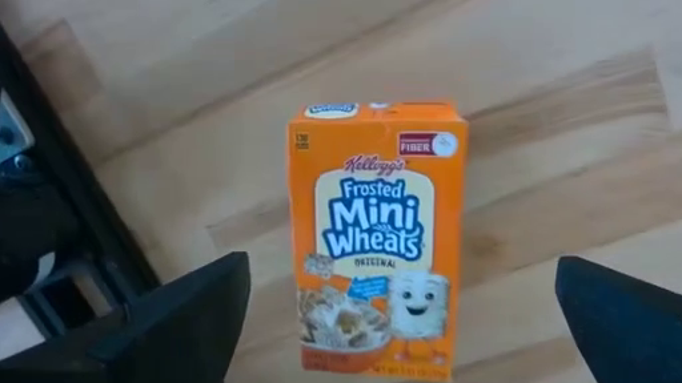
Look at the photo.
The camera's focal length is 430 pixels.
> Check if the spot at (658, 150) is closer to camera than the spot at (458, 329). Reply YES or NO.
YES
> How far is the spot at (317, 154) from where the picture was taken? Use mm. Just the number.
174
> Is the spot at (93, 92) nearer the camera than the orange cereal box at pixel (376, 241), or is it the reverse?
orange cereal box at pixel (376, 241)
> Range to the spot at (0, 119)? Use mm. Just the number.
217
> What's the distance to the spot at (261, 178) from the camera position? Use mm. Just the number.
229
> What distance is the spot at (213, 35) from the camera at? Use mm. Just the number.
212
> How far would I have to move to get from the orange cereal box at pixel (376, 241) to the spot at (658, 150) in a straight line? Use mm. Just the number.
138
